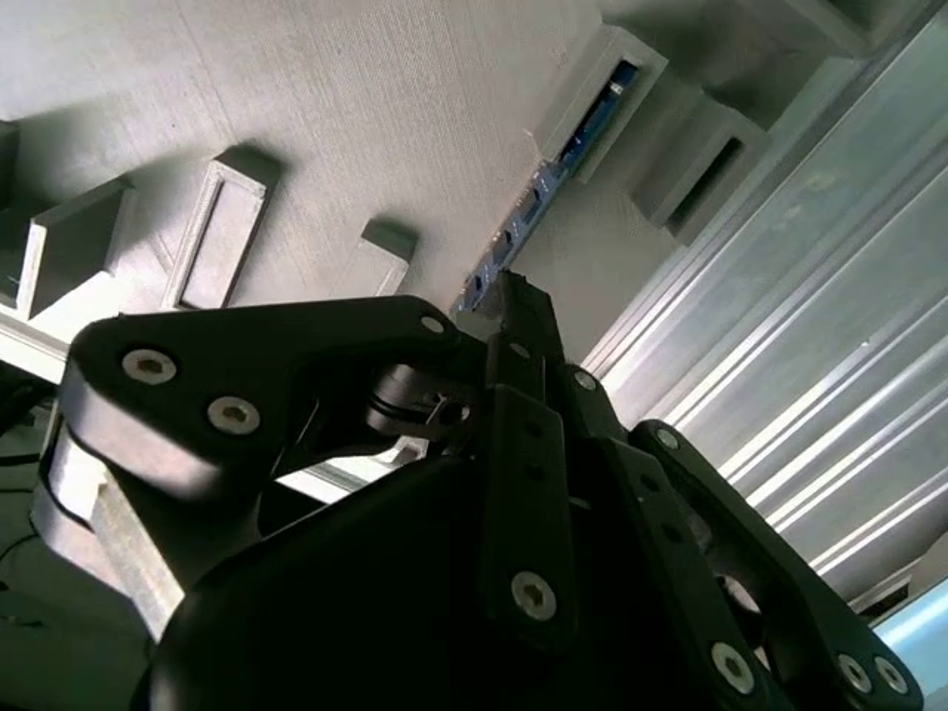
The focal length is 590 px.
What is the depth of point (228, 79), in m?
0.165
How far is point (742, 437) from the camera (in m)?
0.237
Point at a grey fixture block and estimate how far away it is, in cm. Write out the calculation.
Pixel: (242, 178)
Opposite edges: (190, 221), (249, 243)
Span in the image = sqrt((249 - 190)^2 + (243 - 221)^2) = 63 px
True span ≈ 1.8 cm
Depth = focal length * true span / span in the image = 590 * 1.8 / 63 = 16.9 cm
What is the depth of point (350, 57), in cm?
16.2
